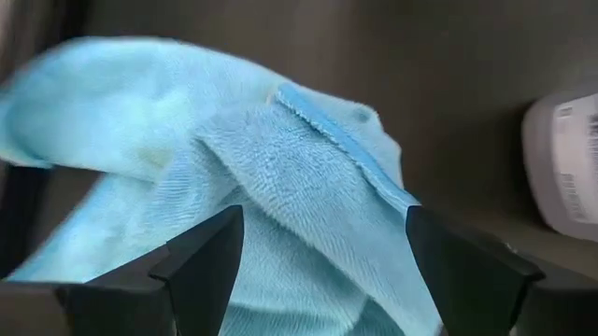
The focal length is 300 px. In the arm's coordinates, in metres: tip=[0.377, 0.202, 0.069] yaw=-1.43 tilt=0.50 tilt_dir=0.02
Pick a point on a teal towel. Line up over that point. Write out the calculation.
Teal towel: pixel (206, 135)
Where the gripper would land: (322, 222)
Offset right in the image: about -0.051 m
Offset up in the image: about 0.039 m
Image right, in the arm's axes = (cos(yaw), sin(yaw)) = (cos(-1.43), sin(-1.43)) = (0.140, -0.990)
Image up, in the arm's axes = (-sin(yaw), cos(yaw)) = (0.990, 0.140)
Move = offset right * image right + offset up * image up = -0.051 * (0.140, -0.990) + 0.039 * (0.990, 0.140) = (0.031, 0.056) m
Target = tip + move = (0.377, 0.202) + (0.031, 0.056) = (0.408, 0.258) m
Distance to move = sqrt(0.031^2 + 0.056^2) = 0.064 m
Already lined up (within 0.02 m)? 0.064 >= 0.02, so no
